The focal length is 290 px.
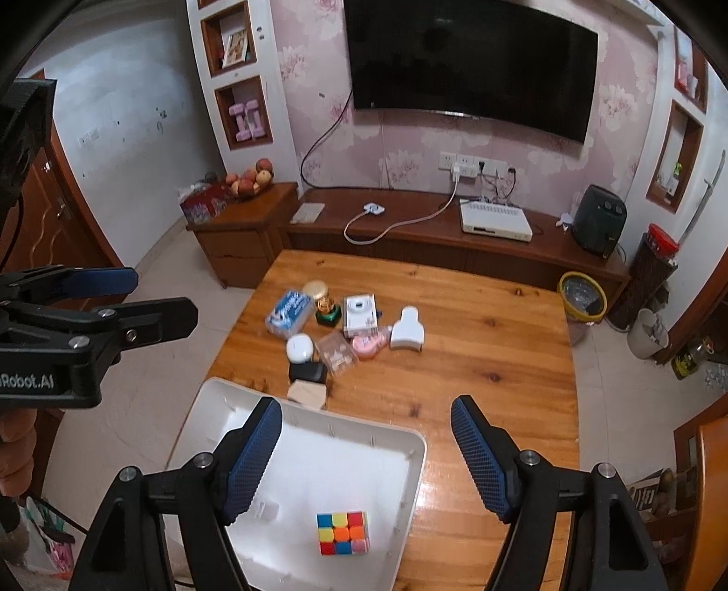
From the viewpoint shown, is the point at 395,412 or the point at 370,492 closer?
the point at 370,492

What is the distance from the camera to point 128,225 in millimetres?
1601

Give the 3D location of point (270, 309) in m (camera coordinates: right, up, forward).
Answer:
(-0.181, -0.024, 0.538)

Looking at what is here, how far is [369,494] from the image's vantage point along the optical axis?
0.31 m

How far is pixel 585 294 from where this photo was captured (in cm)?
99.0

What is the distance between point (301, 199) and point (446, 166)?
2.477 ft

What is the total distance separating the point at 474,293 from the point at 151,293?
2.01 meters

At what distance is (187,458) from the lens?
292mm

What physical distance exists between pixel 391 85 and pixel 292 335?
110.5cm

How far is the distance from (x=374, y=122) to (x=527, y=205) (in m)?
0.86

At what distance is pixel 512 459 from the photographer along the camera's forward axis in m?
0.07

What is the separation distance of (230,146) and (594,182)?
1878 millimetres

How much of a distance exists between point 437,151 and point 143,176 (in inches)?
82.86

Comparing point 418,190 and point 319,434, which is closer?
point 319,434

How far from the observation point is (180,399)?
1.06 metres

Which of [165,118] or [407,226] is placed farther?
[165,118]

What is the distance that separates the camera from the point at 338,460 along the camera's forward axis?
13.42 inches

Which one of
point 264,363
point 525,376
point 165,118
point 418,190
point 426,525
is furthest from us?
point 165,118

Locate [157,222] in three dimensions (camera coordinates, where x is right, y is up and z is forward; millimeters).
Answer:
(-1696, 647, 1876)

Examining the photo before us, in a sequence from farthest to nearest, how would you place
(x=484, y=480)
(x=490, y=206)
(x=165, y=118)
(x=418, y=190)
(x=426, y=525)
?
(x=165, y=118) > (x=418, y=190) > (x=490, y=206) > (x=426, y=525) > (x=484, y=480)

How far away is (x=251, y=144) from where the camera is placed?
125.8 centimetres

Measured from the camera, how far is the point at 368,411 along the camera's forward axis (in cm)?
39.1

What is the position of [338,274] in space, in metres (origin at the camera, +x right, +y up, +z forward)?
(-0.052, 0.044, 0.590)
